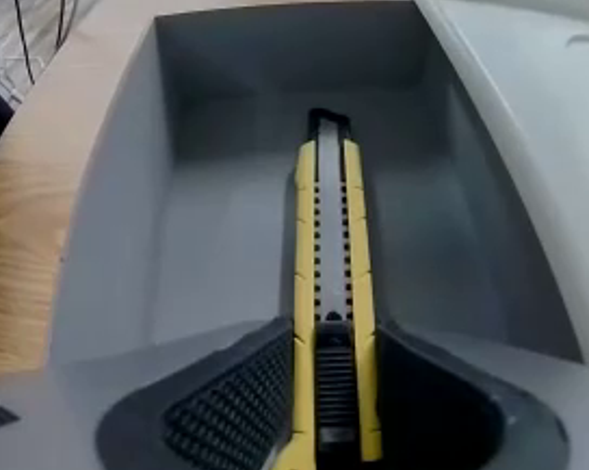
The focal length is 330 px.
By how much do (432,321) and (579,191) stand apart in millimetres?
71

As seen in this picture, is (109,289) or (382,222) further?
(382,222)

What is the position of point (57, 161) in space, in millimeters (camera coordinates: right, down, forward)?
(-131, -34, 160)

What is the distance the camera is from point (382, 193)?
0.461 ft

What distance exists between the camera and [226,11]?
0.12m

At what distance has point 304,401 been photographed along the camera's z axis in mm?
110

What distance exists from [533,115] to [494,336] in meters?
0.09

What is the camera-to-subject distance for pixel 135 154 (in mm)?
117

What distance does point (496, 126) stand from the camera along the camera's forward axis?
0.263ft

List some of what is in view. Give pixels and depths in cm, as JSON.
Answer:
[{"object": "open box", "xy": [120, 219], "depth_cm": 10.9}, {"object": "knife", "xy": [325, 252], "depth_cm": 11.6}]

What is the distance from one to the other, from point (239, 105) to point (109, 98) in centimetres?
8.8

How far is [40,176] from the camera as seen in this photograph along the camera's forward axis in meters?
0.16

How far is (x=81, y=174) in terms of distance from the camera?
6.16 inches

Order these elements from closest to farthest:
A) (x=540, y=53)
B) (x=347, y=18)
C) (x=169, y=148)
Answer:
(x=540, y=53)
(x=347, y=18)
(x=169, y=148)

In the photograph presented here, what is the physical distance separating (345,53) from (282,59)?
3.1 cm

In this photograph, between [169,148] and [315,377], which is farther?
[169,148]

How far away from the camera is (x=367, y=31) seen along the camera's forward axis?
128 millimetres

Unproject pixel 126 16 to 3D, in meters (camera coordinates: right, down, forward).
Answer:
(-0.143, -0.169, 0.216)
